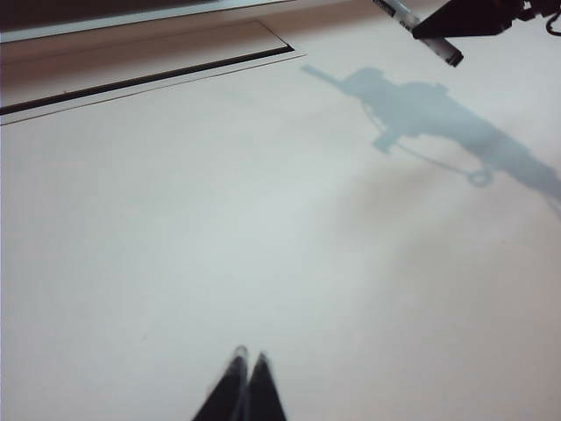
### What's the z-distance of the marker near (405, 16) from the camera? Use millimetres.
About 400 millimetres from the camera.

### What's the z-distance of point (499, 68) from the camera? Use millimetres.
About 583 millimetres from the camera.

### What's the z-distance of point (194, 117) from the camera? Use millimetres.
About 414 millimetres from the camera.

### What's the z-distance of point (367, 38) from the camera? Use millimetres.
About 596 millimetres from the camera.

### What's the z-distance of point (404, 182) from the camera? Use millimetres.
About 388 millimetres from the camera.

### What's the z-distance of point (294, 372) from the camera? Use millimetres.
About 251 millimetres from the camera.

